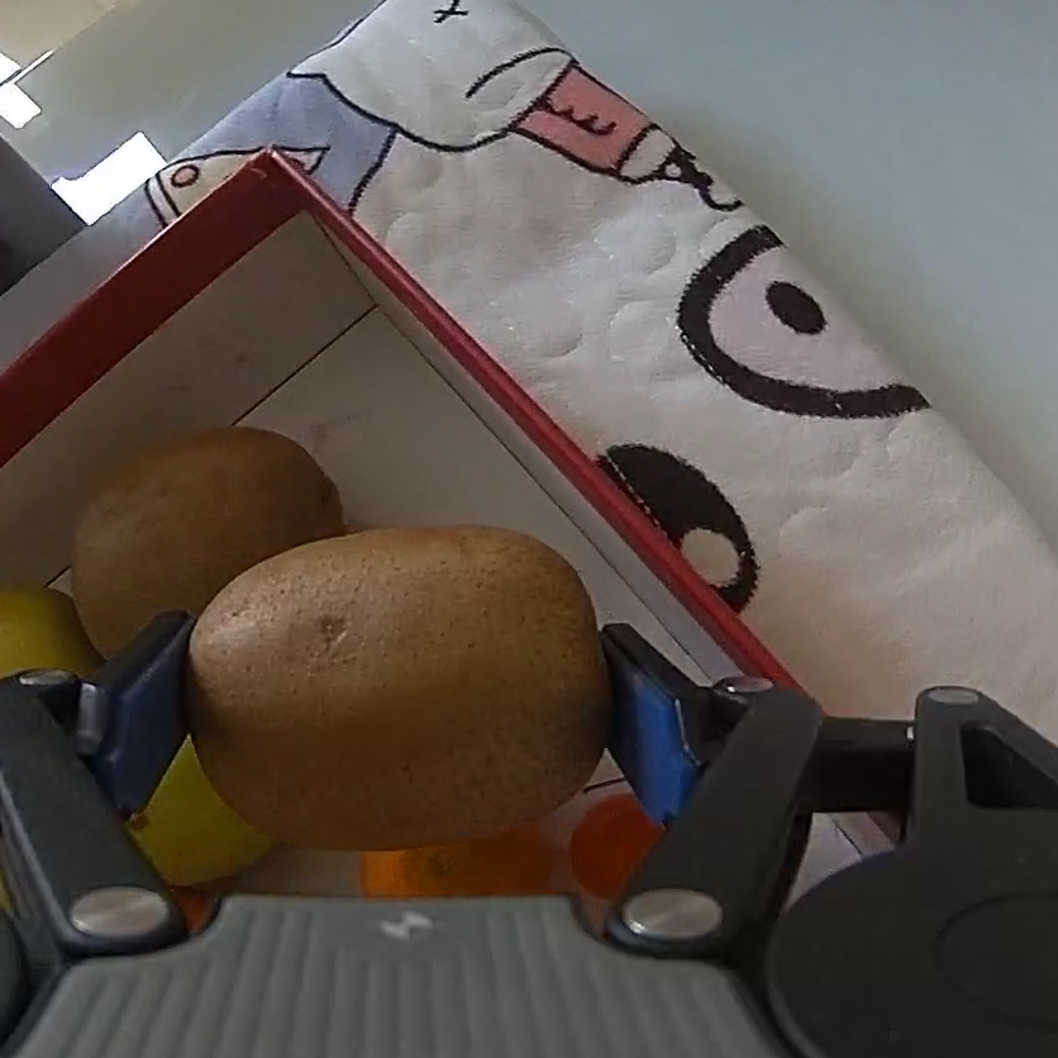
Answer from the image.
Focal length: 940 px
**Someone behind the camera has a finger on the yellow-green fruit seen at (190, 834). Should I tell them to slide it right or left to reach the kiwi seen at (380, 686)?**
right

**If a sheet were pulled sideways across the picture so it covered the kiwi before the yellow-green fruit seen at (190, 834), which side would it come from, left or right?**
right

